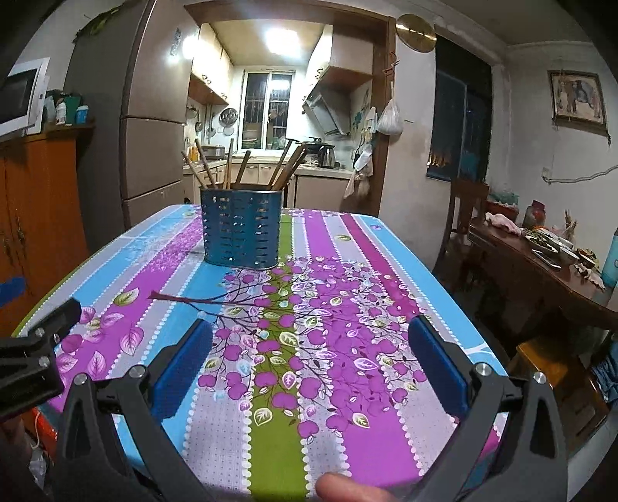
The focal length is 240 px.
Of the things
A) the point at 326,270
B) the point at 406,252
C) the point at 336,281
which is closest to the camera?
the point at 336,281

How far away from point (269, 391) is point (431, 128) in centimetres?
187.2

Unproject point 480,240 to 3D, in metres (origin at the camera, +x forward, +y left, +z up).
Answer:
(0.883, -0.779, 0.069)

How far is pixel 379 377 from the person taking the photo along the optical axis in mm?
231

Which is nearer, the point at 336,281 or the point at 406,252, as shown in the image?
the point at 336,281

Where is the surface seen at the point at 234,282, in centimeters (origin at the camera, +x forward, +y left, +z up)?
(37.6, 12.6, -4.4)

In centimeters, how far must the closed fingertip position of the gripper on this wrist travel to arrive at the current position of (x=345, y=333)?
18.3

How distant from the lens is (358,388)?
8.55 inches

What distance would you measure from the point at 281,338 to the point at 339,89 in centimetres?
249.5

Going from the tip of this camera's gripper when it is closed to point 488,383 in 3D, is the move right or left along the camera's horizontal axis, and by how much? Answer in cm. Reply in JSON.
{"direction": "right", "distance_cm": 5.8}

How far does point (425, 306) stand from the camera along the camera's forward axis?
0.36 meters

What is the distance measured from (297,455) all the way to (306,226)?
566 mm

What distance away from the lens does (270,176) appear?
10.036ft

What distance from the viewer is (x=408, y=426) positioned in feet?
0.56

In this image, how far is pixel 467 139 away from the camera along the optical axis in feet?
5.16

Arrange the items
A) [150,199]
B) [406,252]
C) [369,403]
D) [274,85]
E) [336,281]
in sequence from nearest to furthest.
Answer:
[369,403] → [336,281] → [406,252] → [150,199] → [274,85]

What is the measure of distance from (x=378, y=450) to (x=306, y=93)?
314.0cm

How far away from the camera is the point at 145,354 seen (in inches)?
8.34

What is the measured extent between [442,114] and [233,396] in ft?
6.86

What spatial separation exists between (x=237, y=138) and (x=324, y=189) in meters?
2.21

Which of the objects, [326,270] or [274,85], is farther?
[274,85]

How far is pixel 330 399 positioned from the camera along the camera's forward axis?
0.668 ft

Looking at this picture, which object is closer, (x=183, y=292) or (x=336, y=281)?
(x=183, y=292)

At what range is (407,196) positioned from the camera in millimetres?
1609

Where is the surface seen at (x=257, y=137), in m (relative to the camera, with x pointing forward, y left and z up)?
(3.290, 0.832, 1.825)

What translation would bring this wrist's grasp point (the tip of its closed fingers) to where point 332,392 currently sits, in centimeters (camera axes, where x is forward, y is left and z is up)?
(8.2, -2.1, -10.3)

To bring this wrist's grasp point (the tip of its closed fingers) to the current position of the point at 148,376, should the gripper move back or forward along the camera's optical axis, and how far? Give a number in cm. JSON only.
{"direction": "back", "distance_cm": 7.0}
